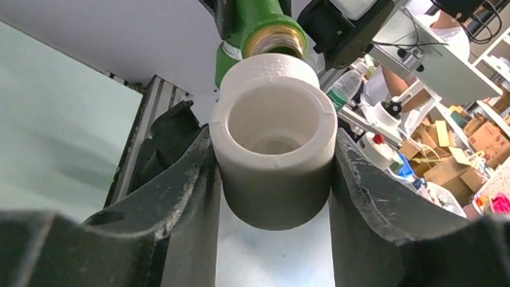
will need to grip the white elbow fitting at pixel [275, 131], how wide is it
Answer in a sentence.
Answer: The white elbow fitting at pixel [275, 131] is approximately 3.1 centimetres in width.
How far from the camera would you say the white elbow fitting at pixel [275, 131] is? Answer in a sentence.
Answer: The range from the camera to the white elbow fitting at pixel [275, 131] is 12.2 centimetres.
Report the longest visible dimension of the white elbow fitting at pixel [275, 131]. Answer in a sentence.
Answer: Physically, the white elbow fitting at pixel [275, 131] is about 5.2 centimetres in length.
